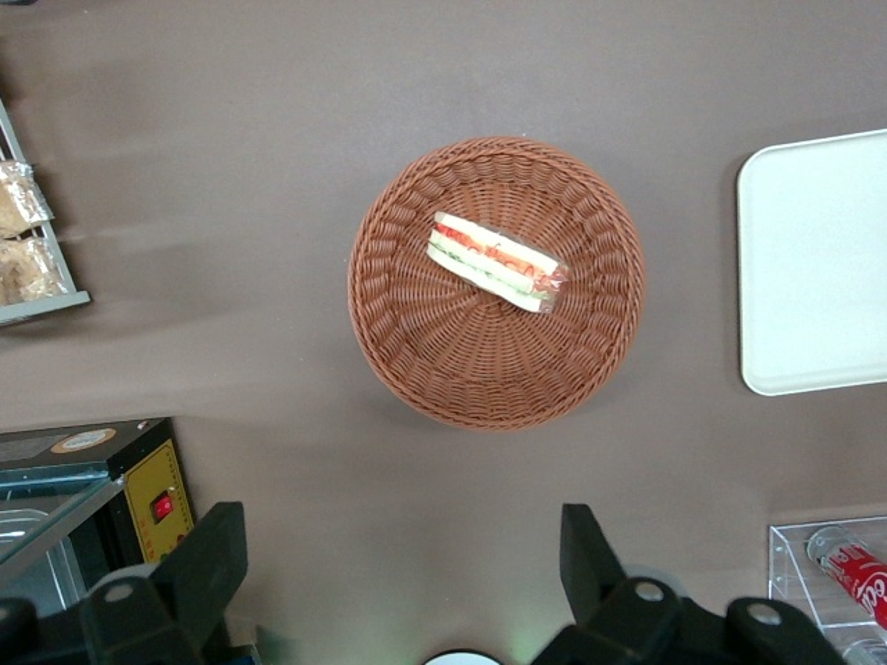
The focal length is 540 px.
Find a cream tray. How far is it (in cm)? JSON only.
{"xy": [818, 277], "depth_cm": 56.5}
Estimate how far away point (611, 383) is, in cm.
60.3
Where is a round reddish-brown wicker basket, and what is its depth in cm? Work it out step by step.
Location: (417, 376)
Opposite edges: (348, 284), (643, 284)
Span in pixels = 643 - 348 = 295 px
Actual span: about 28.9 cm
Distance from the camera = focal length * actual span / span in pixels = 540 * 28.9 / 295 = 52.9 cm
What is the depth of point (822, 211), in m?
0.55
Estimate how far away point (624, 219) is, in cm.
50.5
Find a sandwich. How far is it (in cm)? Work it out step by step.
Location: (495, 262)
Opposite edges: (481, 287), (506, 236)
Span in pixels = sqrt((506 - 481)^2 + (287 - 236)^2) = 57 px
Actual span: about 5.0 cm
Distance from the camera = focal length * actual span / span in pixels = 540 * 5.0 / 57 = 47.4 cm
